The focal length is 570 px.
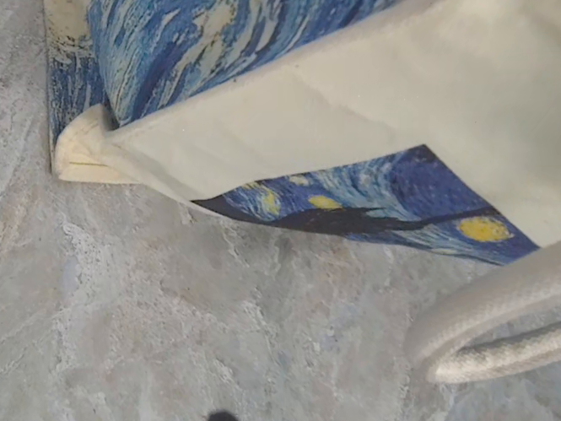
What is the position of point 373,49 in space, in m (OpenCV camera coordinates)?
(0.025, -0.043, 0.170)

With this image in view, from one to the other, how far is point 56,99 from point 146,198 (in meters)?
0.080

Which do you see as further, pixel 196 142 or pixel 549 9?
pixel 196 142

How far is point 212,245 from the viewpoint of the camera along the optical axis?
372 millimetres

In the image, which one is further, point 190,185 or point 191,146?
point 190,185

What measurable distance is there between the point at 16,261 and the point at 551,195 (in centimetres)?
23.5

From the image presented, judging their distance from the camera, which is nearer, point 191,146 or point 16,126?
point 191,146

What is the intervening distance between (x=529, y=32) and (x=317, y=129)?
0.076 m

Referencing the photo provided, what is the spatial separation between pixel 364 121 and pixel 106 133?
0.487 ft

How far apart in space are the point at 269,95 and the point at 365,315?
26.3cm

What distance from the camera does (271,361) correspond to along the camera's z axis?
0.381 metres

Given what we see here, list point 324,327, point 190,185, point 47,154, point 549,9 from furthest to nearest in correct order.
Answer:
point 324,327, point 47,154, point 190,185, point 549,9

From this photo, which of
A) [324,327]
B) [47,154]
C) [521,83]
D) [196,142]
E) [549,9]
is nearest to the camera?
[549,9]

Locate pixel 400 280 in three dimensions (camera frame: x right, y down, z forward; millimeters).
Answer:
(78, 44, 470)

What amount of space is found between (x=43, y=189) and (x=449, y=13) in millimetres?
234

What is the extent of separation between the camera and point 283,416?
37.7cm

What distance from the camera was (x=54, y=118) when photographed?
1.029 feet

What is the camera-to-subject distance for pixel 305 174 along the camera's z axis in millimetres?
239

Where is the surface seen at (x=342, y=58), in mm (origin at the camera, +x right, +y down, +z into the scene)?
(17, -43, 177)

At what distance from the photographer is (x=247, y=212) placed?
292mm

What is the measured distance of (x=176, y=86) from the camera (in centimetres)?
23.7

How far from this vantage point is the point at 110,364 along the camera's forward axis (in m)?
0.311

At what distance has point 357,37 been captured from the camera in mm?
169
